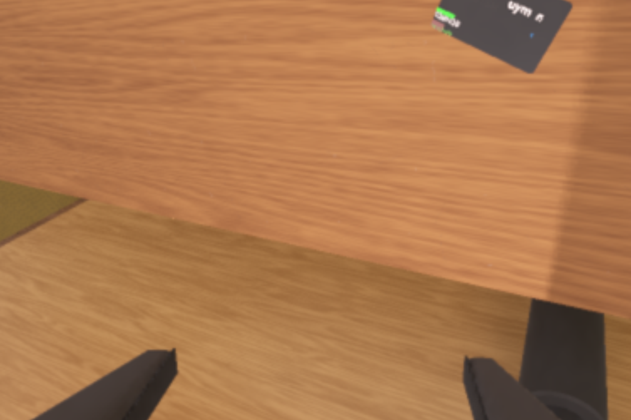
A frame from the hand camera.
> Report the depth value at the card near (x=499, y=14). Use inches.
12.3 inches
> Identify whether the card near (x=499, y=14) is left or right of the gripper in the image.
Right
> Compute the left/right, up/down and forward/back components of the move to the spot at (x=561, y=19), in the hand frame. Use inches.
Right 5.5 inches, up 3.6 inches and forward 9.4 inches
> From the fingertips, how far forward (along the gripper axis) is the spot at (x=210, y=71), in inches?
15.1 inches
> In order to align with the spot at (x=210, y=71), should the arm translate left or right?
Left
